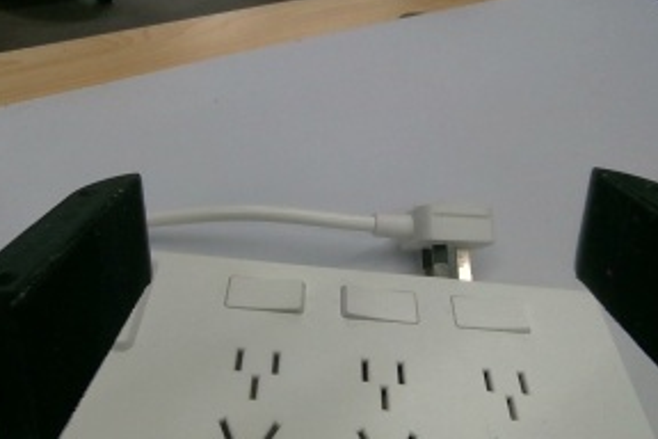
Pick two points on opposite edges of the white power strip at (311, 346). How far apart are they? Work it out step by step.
Physical size ≈ 17.9 cm
Edge pixels: (131, 346), (613, 346)
Size in the image = 613 − 131 = 482 px
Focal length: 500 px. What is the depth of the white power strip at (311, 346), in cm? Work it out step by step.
Depth = focal length × physical size / size in the image = 500 × 17.9 / 482 = 18.6 cm
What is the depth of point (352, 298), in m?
0.190
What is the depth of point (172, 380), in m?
0.163
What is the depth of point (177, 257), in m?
0.198
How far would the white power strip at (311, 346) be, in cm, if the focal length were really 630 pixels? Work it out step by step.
Depth = focal length × physical size / size in the image = 630 × 17.9 / 482 = 23.4 cm
